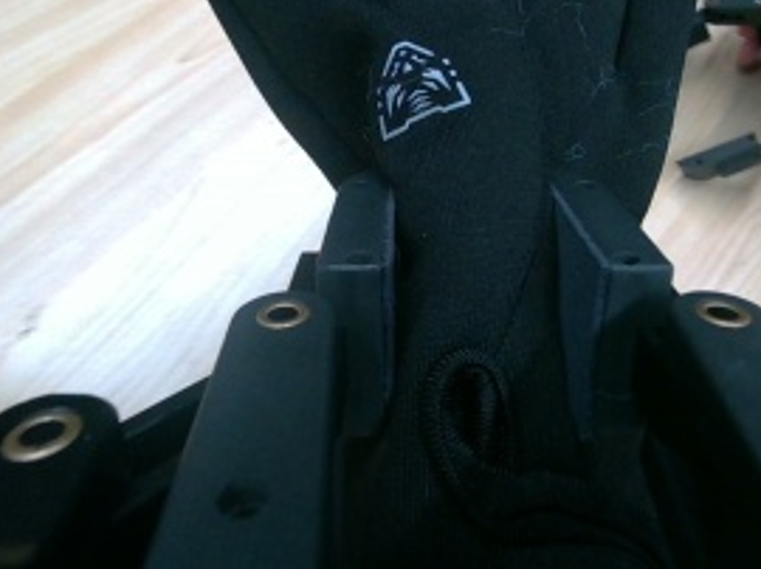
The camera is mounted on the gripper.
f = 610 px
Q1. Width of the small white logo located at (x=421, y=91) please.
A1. Around 1.5 cm, I'd say.

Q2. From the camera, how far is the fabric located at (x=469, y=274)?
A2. Roughly 9.7 cm from the viewpoint.

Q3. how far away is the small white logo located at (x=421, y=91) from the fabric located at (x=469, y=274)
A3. About 3.2 cm.

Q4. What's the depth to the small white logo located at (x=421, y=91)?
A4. That's 10.4 cm.

